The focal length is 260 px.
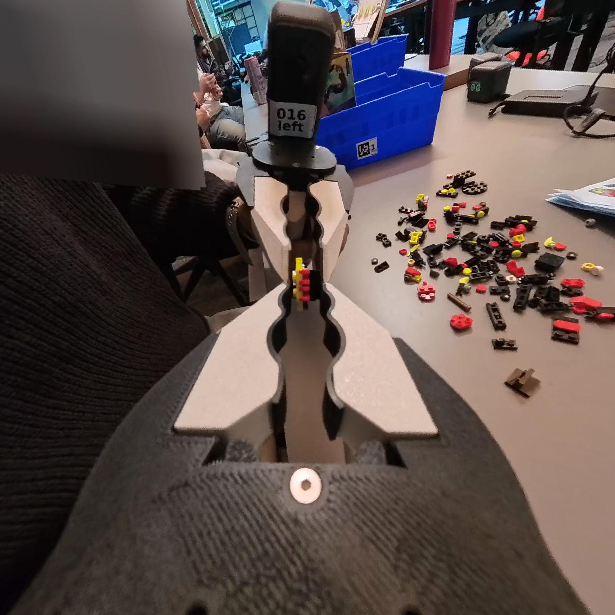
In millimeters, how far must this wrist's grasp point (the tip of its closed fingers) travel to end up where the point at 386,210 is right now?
300

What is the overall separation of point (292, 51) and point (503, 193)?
1.072ft

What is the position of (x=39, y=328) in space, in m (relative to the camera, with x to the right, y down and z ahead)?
(-0.169, 0.013, 0.163)

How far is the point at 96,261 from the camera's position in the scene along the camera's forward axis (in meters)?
0.212

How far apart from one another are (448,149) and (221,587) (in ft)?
2.032

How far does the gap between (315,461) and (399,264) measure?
0.230 metres

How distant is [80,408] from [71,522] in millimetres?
168

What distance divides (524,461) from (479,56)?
0.895 m

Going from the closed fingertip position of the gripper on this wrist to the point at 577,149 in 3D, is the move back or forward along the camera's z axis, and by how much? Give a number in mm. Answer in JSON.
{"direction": "forward", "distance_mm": 221}

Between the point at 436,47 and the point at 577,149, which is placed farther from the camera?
the point at 436,47

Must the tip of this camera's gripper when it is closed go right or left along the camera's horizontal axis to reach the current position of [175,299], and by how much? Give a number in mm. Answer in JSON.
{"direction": "left", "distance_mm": 153}

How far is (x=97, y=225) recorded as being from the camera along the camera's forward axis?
225 millimetres

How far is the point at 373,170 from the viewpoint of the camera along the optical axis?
0.497m

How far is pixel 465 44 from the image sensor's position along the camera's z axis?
96.96 inches

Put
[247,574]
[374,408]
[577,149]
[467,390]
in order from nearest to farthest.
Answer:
[247,574]
[374,408]
[467,390]
[577,149]

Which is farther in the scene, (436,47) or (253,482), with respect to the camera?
(436,47)

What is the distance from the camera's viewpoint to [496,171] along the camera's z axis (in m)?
0.390

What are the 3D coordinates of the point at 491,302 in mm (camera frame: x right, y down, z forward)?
(175, -5, 244)

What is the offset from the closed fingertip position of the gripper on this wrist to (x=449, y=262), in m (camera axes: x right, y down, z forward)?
(0.157, -0.035, 0.133)

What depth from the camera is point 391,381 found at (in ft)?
0.250

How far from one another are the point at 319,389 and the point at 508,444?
13.7 cm

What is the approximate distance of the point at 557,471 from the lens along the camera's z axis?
0.156m

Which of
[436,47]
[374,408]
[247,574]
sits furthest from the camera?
[436,47]

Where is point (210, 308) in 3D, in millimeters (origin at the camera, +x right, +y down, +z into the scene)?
(-537, 6, 1434)

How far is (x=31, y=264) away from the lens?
164 millimetres

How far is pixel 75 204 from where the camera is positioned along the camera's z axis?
21.0cm

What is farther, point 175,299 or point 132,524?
point 175,299
